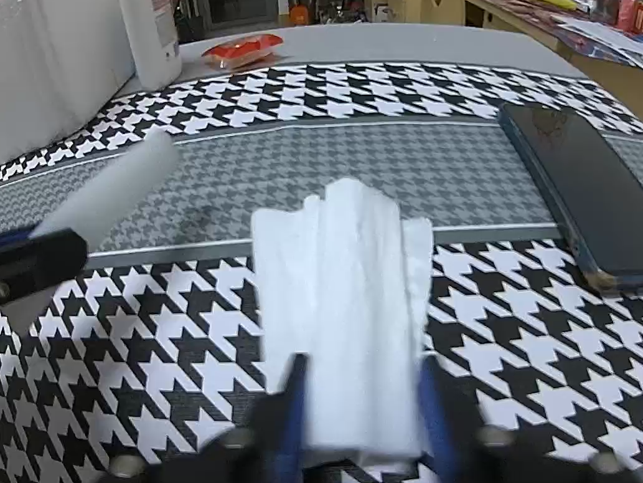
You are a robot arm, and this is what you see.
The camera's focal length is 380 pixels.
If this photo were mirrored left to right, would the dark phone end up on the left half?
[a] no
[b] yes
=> [b] yes
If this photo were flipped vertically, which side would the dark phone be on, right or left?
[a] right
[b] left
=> [a] right
